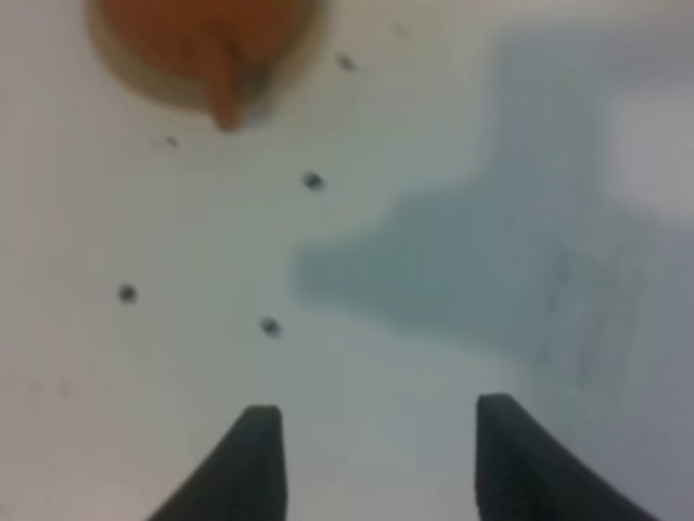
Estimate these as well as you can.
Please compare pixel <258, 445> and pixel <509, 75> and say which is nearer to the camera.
Pixel <258, 445>
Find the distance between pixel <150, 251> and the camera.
0.293 meters
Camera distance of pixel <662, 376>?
0.309 meters
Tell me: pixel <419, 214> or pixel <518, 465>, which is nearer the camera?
Pixel <518, 465>
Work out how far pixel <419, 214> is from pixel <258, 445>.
0.217 meters
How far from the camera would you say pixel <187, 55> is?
0.268 meters
